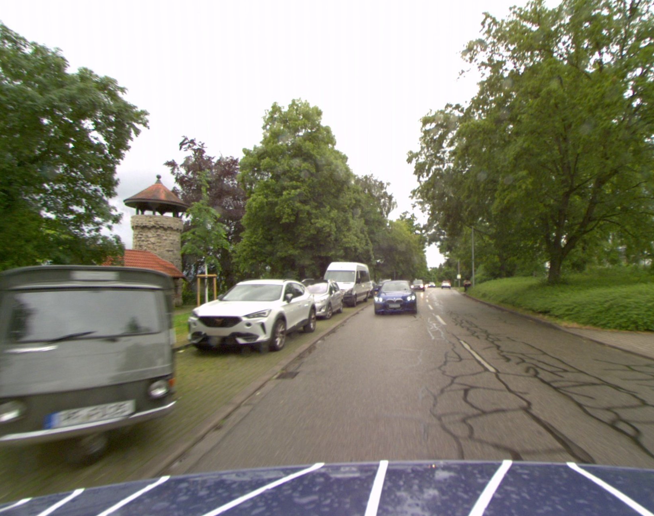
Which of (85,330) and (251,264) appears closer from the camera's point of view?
(85,330)

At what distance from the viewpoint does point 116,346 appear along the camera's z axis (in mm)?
4249

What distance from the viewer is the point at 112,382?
3312mm

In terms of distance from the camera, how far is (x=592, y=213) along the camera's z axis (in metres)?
14.3

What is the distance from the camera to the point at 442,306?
1986 cm

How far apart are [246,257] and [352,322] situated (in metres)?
16.4

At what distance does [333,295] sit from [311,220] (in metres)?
13.7

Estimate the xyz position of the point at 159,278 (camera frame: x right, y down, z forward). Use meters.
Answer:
(-11.64, 1.54, 28.58)

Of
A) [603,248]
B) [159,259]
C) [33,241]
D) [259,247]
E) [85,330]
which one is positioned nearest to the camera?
[85,330]

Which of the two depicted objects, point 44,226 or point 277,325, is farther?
point 44,226

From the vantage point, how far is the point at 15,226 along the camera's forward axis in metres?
16.8

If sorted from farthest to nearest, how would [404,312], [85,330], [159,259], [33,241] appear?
[159,259] > [33,241] > [404,312] > [85,330]

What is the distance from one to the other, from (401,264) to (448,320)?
2373 inches

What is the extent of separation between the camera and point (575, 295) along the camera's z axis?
41.8ft

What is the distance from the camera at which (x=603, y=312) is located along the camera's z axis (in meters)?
9.50

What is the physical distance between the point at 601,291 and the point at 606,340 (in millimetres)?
5316

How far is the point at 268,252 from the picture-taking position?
2775 centimetres

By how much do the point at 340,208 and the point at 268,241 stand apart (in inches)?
238

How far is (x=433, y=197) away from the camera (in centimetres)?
1683

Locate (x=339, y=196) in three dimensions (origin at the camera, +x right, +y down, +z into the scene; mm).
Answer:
(1363, -5000, 30653)

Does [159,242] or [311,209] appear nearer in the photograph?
[311,209]

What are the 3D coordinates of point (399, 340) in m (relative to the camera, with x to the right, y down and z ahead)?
(2.02, 2.21, 9.46)

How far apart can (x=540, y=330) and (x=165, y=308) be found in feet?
36.1
